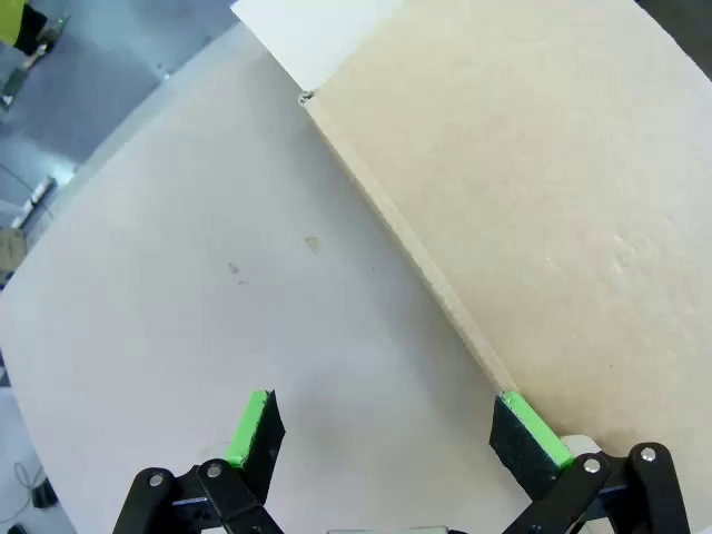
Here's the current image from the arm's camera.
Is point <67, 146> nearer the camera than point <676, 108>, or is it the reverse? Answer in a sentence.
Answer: Point <676, 108> is nearer the lens.
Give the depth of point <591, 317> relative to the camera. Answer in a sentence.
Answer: I'd estimate 11.2 cm.
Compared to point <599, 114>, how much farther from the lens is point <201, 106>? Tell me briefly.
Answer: By about 19.7 cm.
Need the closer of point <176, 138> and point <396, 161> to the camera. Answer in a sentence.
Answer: Point <396, 161> sits closer.
